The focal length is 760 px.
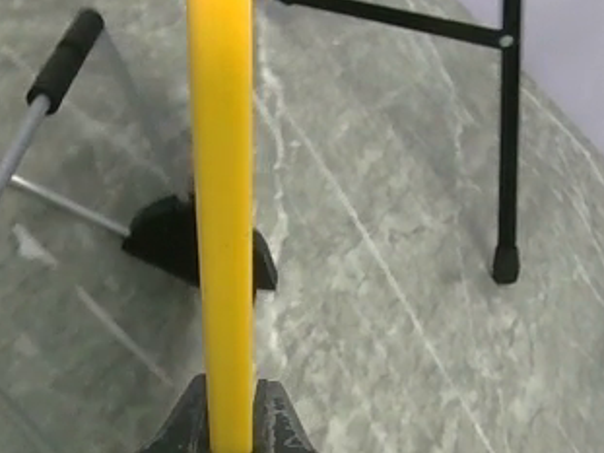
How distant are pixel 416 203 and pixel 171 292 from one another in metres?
0.23

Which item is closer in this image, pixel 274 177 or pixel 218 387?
pixel 218 387

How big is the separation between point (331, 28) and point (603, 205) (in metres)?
0.31

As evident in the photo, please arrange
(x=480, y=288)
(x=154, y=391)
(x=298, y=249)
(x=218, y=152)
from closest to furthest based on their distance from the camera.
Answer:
(x=218, y=152) < (x=154, y=391) < (x=298, y=249) < (x=480, y=288)

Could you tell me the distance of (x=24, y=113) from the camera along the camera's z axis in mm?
365

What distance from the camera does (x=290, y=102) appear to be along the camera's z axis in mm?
505

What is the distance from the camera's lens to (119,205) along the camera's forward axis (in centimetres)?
36.6

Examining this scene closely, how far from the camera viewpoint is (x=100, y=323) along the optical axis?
31.9 centimetres

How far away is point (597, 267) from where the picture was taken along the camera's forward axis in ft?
2.08

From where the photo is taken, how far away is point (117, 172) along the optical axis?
378mm

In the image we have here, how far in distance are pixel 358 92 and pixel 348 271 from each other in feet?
0.58

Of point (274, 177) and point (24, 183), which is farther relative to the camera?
point (274, 177)

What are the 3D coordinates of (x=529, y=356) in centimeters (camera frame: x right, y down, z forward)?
(14.9, 8.6, 49.8)

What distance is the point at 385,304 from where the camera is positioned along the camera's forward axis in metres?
0.44

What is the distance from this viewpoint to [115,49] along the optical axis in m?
0.43

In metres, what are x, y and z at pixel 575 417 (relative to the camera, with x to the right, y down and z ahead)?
(0.178, 0.124, 0.488)

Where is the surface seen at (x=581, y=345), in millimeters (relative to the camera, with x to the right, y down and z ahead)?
(201, 86, 546)

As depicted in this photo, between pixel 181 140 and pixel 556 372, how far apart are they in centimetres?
28.9

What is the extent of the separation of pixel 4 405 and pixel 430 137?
0.40 meters

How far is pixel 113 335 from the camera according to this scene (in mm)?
320

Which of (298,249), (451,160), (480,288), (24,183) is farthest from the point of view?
(451,160)

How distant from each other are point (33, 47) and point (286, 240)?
0.541ft

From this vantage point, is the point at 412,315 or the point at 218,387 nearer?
the point at 218,387
